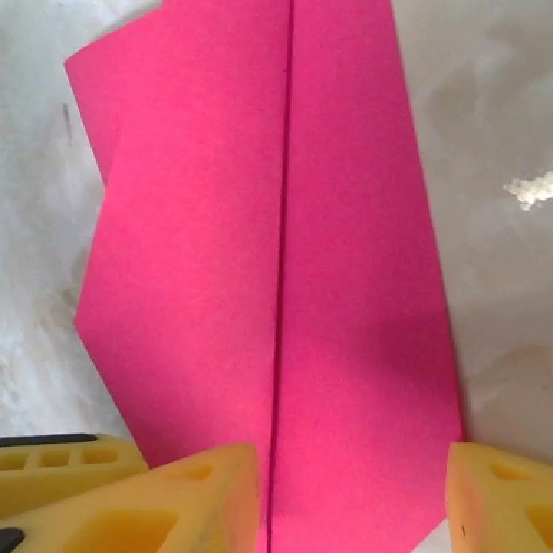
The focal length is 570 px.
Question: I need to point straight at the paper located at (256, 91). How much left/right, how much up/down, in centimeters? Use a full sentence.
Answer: Aiming the tool tip at the paper located at (256, 91) without moving forward requires 1.7 cm left and 5.5 cm up.

